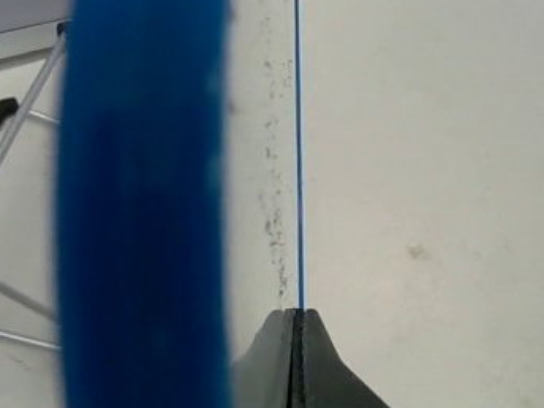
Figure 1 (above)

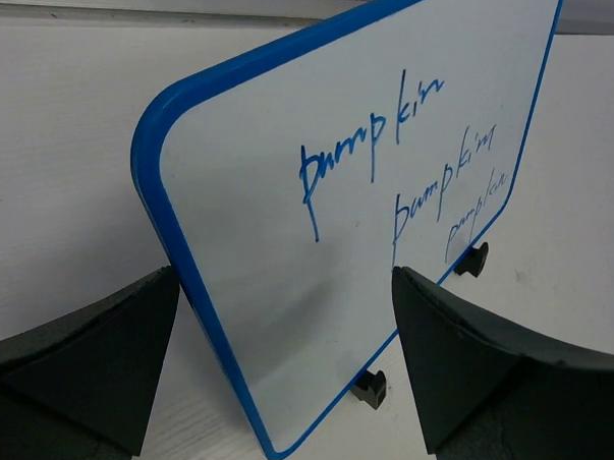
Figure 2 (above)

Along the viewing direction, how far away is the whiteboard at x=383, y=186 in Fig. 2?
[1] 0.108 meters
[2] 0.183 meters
2
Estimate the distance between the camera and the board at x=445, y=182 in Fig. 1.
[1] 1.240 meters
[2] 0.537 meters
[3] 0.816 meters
2
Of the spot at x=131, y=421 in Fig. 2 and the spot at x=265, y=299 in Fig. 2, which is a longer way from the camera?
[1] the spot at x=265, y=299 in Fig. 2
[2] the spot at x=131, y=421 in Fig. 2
1
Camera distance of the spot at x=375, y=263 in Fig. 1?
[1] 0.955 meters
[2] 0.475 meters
2
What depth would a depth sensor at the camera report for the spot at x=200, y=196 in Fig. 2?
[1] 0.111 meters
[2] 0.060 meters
1
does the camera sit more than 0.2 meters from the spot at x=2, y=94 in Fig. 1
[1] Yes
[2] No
1
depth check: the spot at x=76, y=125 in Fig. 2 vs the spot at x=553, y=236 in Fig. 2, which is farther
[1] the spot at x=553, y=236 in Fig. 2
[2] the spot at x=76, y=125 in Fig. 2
1
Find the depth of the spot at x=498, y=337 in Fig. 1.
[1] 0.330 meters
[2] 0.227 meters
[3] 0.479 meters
3
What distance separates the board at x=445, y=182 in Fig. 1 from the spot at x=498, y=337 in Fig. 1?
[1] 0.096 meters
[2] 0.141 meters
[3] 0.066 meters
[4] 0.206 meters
2
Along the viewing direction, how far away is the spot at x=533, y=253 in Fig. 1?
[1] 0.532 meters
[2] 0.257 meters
1
